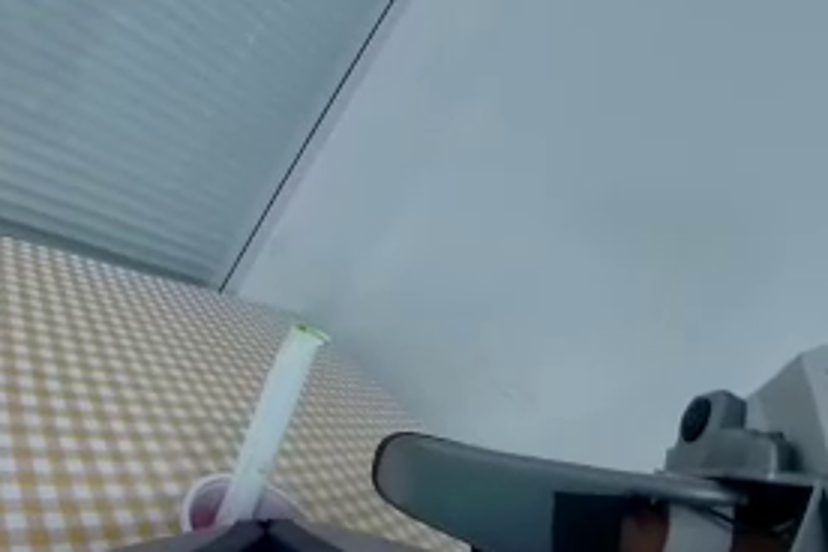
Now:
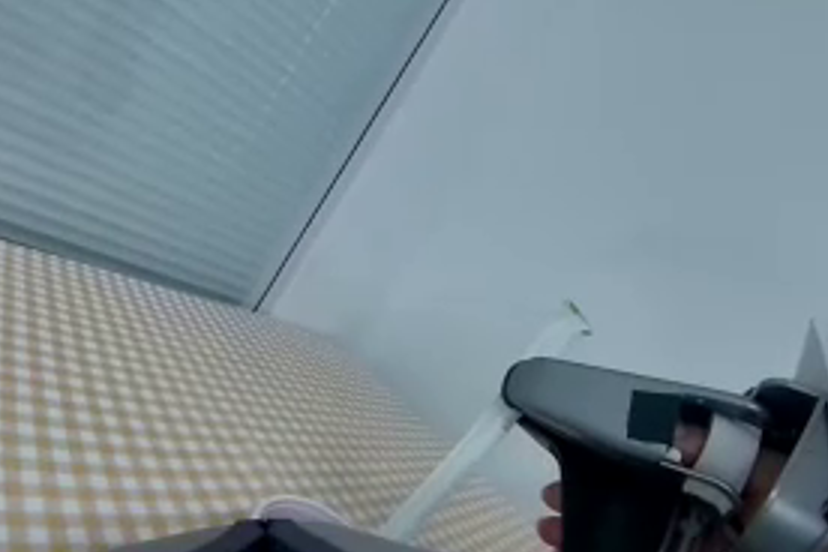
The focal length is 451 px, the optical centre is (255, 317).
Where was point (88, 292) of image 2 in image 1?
[55, 277]
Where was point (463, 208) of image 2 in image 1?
[431, 185]
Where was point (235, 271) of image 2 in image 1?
[199, 251]
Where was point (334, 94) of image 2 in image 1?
[301, 73]
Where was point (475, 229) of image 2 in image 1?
[443, 206]
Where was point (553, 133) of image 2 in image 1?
[520, 110]
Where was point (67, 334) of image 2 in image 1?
[35, 320]
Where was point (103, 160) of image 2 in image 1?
[68, 143]
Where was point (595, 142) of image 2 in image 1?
[561, 118]
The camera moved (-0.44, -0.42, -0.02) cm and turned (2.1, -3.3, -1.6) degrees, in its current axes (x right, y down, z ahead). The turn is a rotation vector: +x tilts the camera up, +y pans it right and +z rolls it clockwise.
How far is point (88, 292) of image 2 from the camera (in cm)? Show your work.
Match in image 1: (55, 277)
Lens distortion: too large to triangulate
Depth by eye ≈ 47.3 cm
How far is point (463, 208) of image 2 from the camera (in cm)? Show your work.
Match in image 1: (431, 185)
Lens distortion: too large to triangulate
Depth by eye ≈ 65.3 cm
